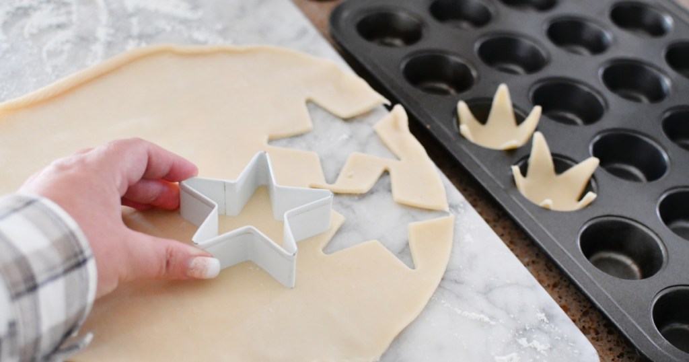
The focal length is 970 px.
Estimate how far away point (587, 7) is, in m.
0.707
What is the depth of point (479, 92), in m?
0.615
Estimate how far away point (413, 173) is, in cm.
54.5
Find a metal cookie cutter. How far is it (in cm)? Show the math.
Position in the image: (250, 239)
Endpoints: (179, 205), (327, 229)
Apparent span = sqrt((327 - 179)**2 + (229 - 205)**2) = 150 px
Actual span ~ 7.6 cm
Distance from the camera = focal length * actual span / apparent span = 970 * 7.6 / 150 = 49.1 cm
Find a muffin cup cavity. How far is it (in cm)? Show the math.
Position in the image: (622, 247)
Endpoints: (579, 233), (663, 263)
Apparent span = sqrt((663 - 579)**2 + (263 - 233)**2) = 89 px
Actual span ~ 5.1 cm
Distance from the camera = focal length * actual span / apparent span = 970 * 5.1 / 89 = 55.6 cm
